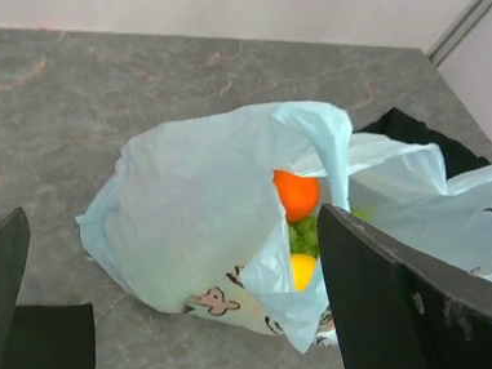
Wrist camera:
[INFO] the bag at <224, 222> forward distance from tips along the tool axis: 10 cm.
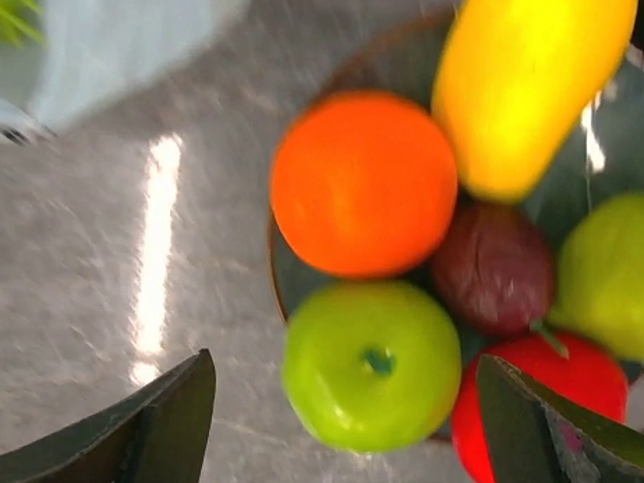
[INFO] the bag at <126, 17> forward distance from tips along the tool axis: 12 cm.
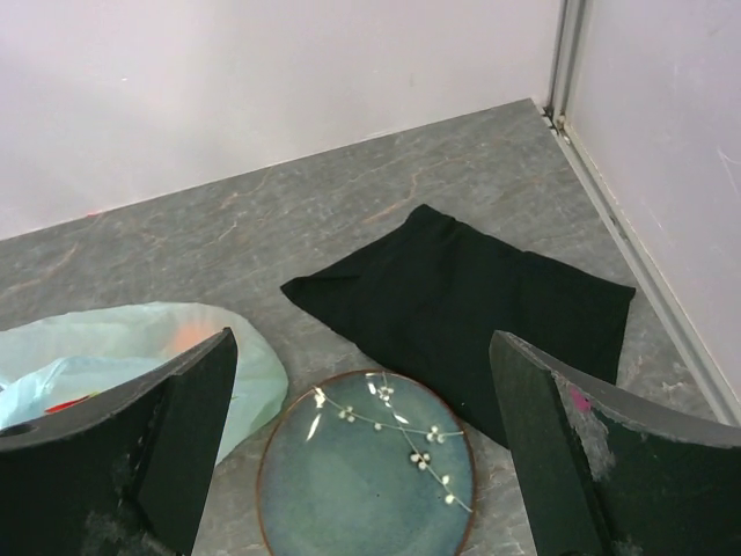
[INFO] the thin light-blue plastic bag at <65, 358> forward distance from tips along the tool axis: 14 cm.
